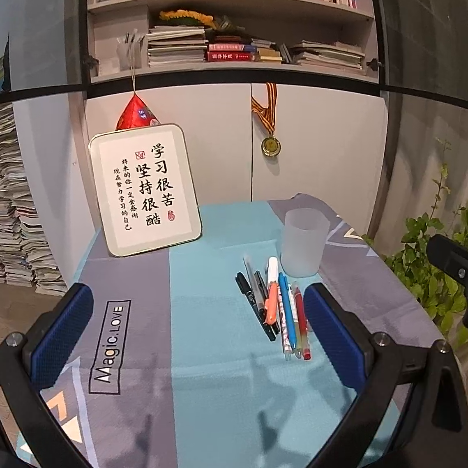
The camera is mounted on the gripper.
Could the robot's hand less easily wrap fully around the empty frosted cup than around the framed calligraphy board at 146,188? No
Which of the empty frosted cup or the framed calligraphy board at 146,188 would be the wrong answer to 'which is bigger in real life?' The empty frosted cup
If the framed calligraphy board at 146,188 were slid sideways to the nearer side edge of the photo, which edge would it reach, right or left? Left
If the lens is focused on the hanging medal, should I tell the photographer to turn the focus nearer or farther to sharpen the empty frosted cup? Nearer
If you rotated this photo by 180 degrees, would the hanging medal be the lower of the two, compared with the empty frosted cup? Yes
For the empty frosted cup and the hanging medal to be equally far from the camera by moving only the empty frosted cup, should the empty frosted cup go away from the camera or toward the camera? Away from the camera
